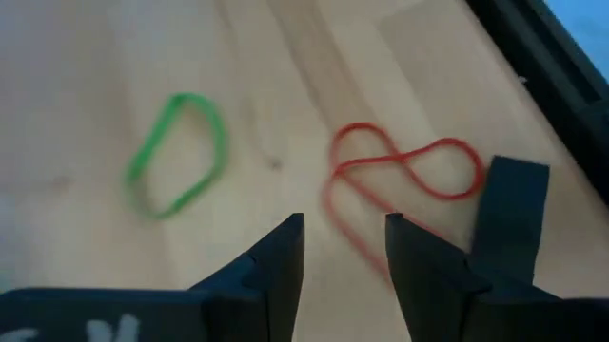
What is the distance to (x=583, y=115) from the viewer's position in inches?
5.09

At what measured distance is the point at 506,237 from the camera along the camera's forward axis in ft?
0.376

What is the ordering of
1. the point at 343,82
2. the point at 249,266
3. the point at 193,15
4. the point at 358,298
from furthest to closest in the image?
1. the point at 193,15
2. the point at 343,82
3. the point at 358,298
4. the point at 249,266

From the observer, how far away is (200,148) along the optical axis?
0.530 feet

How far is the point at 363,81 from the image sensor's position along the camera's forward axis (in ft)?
0.517

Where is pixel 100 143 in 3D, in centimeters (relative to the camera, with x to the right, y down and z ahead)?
(-11.6, -1.7, 17.1)

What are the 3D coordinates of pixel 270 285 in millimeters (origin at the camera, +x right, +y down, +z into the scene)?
(-7, 22, 60)

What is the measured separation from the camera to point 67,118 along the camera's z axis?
179 mm

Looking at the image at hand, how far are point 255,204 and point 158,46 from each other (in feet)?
0.379

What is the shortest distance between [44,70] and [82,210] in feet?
0.323

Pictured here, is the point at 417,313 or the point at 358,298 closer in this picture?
the point at 417,313

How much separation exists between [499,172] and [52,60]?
0.256 metres

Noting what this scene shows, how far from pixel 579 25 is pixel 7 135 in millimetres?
310

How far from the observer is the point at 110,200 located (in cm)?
16.2

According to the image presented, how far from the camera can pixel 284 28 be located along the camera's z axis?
17.2 centimetres

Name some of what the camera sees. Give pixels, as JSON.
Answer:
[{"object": "black band", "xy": [514, 214]}, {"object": "twisted red band", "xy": [400, 156]}]

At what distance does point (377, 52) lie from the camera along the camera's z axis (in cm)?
16.0

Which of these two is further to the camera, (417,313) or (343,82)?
(343,82)
